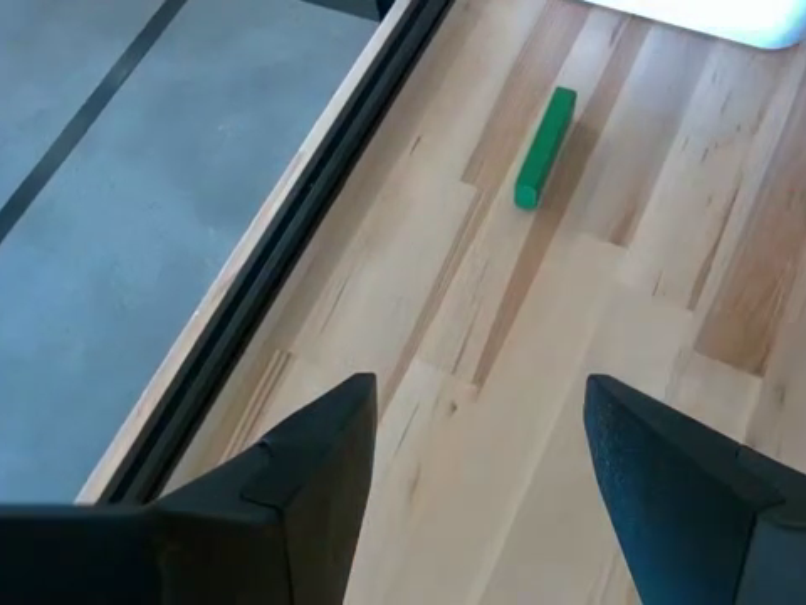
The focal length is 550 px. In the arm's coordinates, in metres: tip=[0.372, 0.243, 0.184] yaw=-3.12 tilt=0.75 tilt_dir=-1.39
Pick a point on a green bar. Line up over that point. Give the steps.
Green bar: at (546, 147)
Going straight down, the gripper lands at: (514, 481)
Error right in the image ~ 0.030 m
Error up in the image ~ 0.190 m
Image right, in the arm's axes = (cos(yaw), sin(yaw)) = (cos(-3.12), sin(-3.12)) = (-1.000, -0.022)
Image up, in the arm's axes = (-sin(yaw), cos(yaw)) = (0.022, -1.000)
Move = error right * image right + error up * image up = 0.030 * (-1.000, -0.022) + 0.190 * (0.022, -1.000) = (-0.026, -0.191) m
Target = tip + move = (0.372, 0.243) + (-0.026, -0.191) = (0.346, 0.052) m
Distance to move = sqrt((-0.026)**2 + (-0.191)**2) = 0.193 m
Lined up before moving (within 0.02 m)? 0.193 >= 0.02, so no
